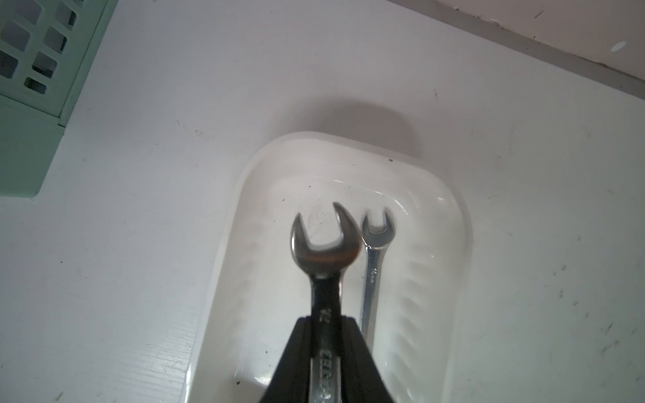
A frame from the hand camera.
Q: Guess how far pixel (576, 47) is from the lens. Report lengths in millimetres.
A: 271
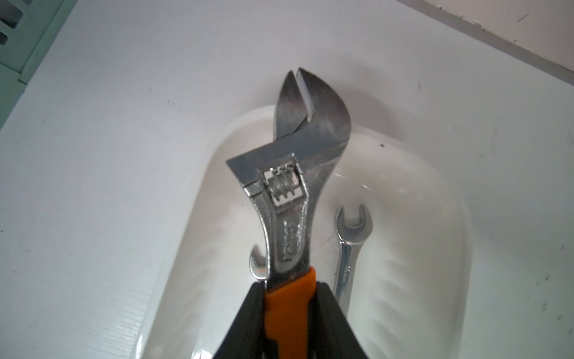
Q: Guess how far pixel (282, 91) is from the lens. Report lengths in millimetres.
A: 92
